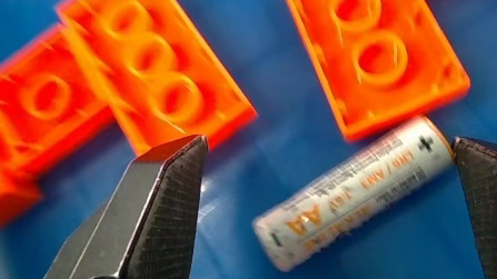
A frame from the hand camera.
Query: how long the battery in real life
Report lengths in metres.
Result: 0.051
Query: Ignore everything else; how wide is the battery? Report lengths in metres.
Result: 0.015
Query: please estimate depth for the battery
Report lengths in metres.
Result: 0.105
